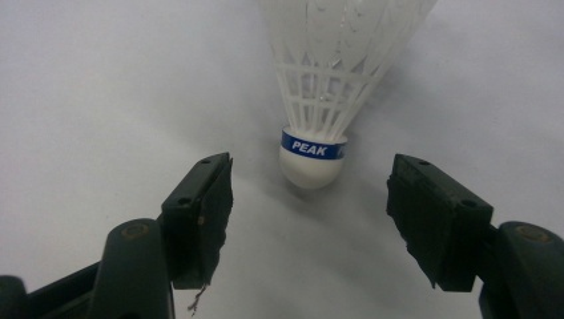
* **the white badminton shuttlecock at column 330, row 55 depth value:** 8.5 cm
